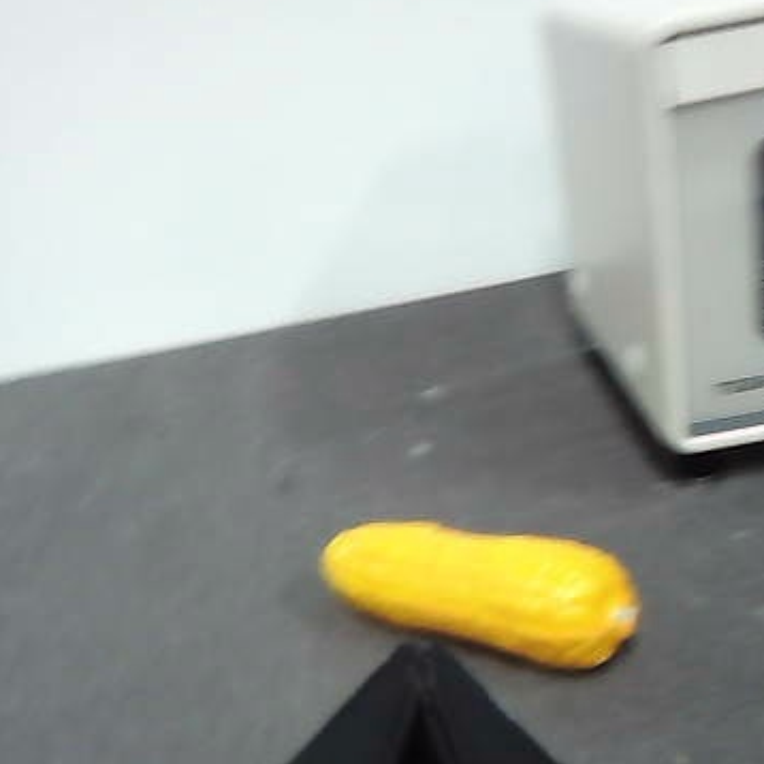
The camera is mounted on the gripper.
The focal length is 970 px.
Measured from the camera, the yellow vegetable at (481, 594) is 0.35 metres away.
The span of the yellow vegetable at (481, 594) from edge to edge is 0.04 metres.
